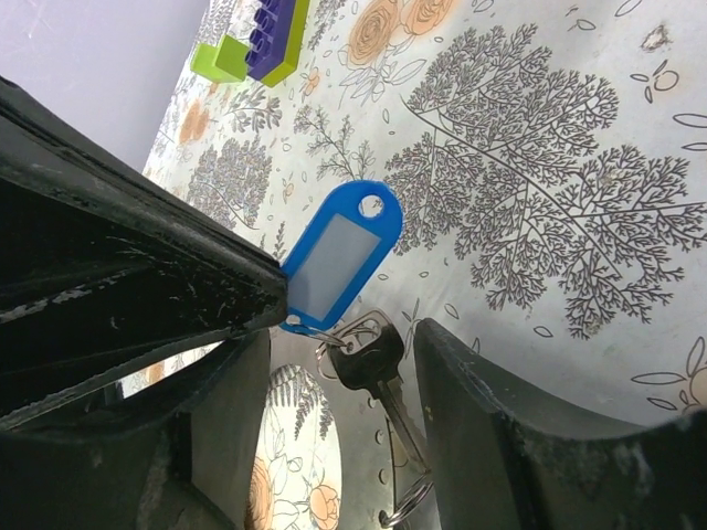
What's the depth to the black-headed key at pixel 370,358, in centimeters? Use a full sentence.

From where the picture was taken, the black-headed key at pixel 370,358 is about 16.6 centimeters away.

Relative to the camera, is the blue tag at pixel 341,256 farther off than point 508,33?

no

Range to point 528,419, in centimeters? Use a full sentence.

The depth at point 528,419 is 7.3 centimeters.

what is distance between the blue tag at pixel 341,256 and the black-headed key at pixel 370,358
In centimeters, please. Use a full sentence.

Measured in 3D, the distance from the blue tag at pixel 341,256 to the black-headed key at pixel 370,358 is 5.5 centimeters.

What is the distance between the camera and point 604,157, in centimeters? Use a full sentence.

From where the picture was taken, point 604,157 is about 13.1 centimeters away.

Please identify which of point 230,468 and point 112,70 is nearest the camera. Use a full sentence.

Of point 230,468 and point 112,70, the shallower in depth is point 230,468.

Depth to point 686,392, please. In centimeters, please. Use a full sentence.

The depth at point 686,392 is 10.3 centimeters.

